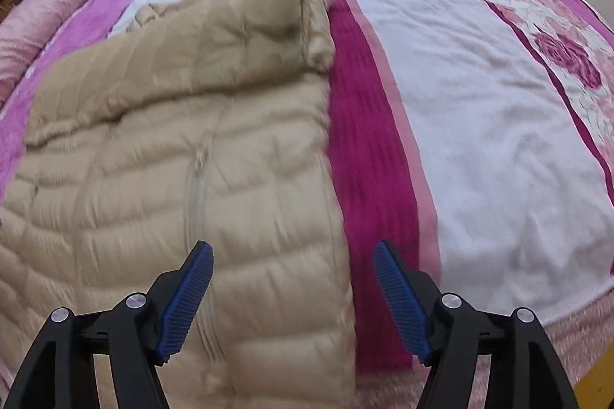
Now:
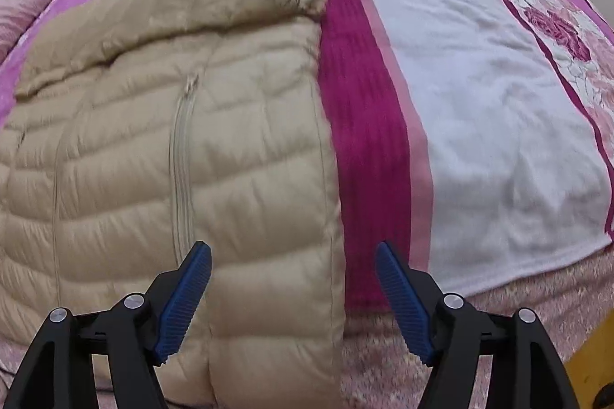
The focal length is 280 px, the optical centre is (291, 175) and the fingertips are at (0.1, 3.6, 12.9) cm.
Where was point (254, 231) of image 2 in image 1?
[272, 316]
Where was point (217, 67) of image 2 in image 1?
[226, 138]
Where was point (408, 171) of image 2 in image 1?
[417, 252]
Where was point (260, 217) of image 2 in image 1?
[277, 305]
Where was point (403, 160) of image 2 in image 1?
[413, 242]
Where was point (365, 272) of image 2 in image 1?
[374, 340]
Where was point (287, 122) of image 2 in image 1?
[299, 211]
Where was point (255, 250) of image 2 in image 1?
[273, 330]
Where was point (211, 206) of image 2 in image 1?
[229, 291]
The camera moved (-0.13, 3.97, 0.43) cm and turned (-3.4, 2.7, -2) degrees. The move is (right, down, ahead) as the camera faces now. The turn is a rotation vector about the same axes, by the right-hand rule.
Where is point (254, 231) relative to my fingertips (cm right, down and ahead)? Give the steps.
In image 1: (272, 316)
Lens distortion: too large to triangulate
Estimated depth ≈ 13.8 cm
Right of the camera = (x − centre x) × depth ÷ focal length = (254 − 291) × 13.8 ÷ 280 = -1.8 cm
Down from the camera = (y − centre y) × depth ÷ focal length = (231 − 175) × 13.8 ÷ 280 = 2.8 cm
From the fingertips = (right, down, depth) − fingertips = (-1.8, 2.8, 13.8) − (0.1, 3.6, 12.9) = (-1.9, -0.8, 0.9) cm
Would closing now pinch that exact spot? maybe
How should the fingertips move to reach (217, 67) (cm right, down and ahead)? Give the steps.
In image 1: (226, 138)
Lens distortion: too large to triangulate
Estimated depth ≈ 19.0 cm
Right of the camera ≈ -5.4 cm
Down from the camera ≈ -8.0 cm
From the fingertips = (right, down, depth) − fingertips = (-5.4, -8.0, 19.0) − (0.1, 3.6, 12.9) = (-5.5, -11.6, 6.1) cm
Would closing now pinch that exact spot? no
